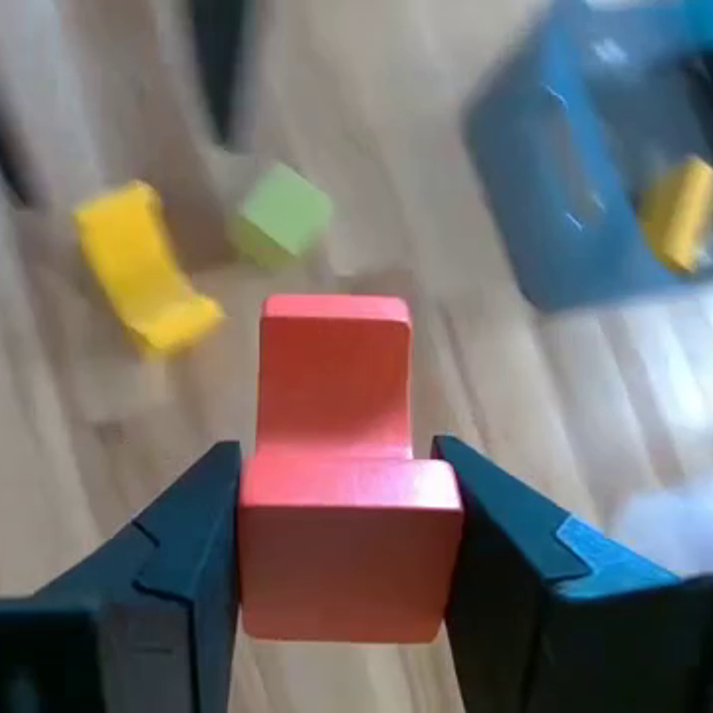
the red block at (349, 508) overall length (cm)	5.3
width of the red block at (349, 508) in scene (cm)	2.8
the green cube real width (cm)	3.2
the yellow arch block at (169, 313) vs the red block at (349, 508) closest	red block
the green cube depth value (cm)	26.3
